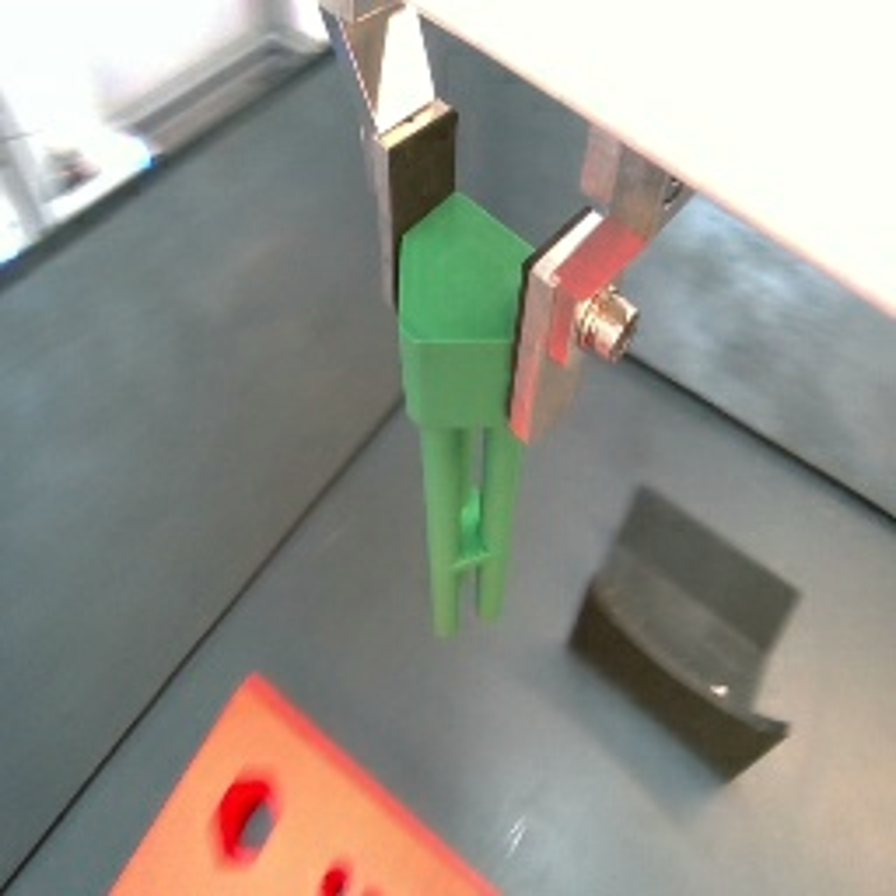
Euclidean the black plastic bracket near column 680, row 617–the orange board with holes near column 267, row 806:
299 millimeters
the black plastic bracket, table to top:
66 millimeters
